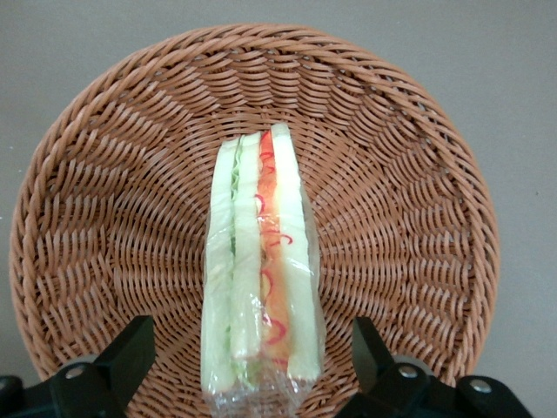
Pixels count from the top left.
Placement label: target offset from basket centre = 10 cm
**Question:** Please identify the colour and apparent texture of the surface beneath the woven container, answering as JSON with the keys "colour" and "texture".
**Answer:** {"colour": "grey", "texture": "smooth"}

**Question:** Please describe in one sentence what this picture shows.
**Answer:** A sandwich in clear plastic wrapping lies in a round, brown woven basket, with two black gripper fingers visible at the bottom of the image.

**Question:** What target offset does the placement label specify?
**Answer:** 10 cm

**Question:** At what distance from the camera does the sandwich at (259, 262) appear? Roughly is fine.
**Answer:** The sandwich at (259, 262) sits about 0.15 m away.

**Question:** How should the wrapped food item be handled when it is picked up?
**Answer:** It should be grasped gently by its sides so that the soft bread is not crushed.

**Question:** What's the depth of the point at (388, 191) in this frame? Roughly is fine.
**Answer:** That's 0.24 m.

